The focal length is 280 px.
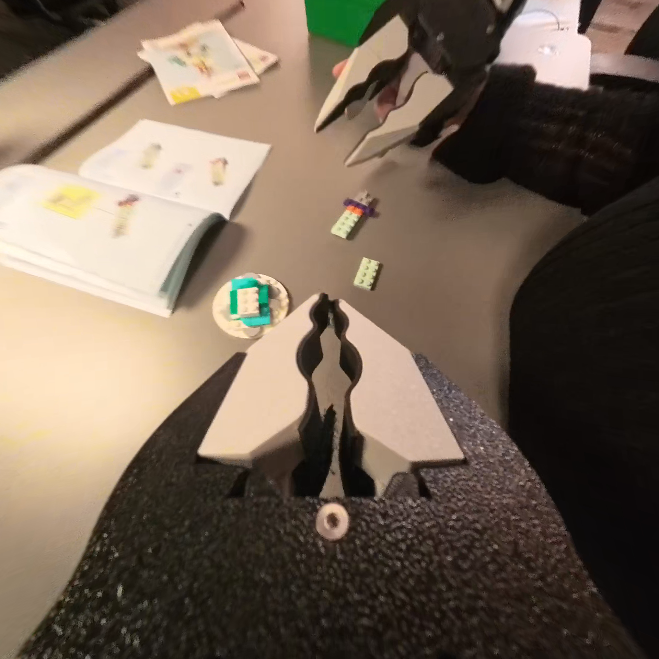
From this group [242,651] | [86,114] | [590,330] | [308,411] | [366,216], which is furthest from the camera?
[86,114]

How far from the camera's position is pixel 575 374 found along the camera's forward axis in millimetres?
168

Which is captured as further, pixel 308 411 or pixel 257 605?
pixel 308 411

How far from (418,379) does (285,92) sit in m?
0.466

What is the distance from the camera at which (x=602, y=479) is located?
0.477ft

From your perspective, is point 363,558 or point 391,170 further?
point 391,170

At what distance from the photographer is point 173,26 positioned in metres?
0.457

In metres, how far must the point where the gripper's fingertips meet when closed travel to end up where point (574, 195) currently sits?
0.330

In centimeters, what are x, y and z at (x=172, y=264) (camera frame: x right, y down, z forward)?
(-13.0, -5.4, 22.9)

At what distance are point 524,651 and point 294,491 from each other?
173 millimetres

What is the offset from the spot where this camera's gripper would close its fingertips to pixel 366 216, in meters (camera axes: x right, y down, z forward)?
(0.039, -0.105, 0.141)

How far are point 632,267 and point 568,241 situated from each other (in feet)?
0.206

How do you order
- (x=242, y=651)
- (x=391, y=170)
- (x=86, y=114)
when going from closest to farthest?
(x=242, y=651)
(x=391, y=170)
(x=86, y=114)

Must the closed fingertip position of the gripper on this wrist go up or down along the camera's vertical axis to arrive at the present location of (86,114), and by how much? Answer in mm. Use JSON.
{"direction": "up", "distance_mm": 263}

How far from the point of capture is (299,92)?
1.268ft

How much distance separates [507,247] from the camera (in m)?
0.279

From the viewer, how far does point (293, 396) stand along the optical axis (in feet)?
0.260

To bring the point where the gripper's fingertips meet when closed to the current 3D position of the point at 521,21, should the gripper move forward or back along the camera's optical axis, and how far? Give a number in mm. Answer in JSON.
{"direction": "forward", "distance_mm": 343}

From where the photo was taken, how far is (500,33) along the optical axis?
0.219m

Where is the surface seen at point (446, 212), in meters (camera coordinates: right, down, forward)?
(0.126, -0.126, 0.298)

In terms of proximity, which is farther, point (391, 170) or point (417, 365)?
point (391, 170)

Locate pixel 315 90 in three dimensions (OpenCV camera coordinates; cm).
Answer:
(-2.0, -33.5, 38.9)

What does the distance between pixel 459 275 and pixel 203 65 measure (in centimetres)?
47.4

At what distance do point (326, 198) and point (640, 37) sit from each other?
3.852 feet

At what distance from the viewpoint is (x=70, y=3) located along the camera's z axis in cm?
134.0

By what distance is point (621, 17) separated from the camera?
2284 mm

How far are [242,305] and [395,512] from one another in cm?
20.0
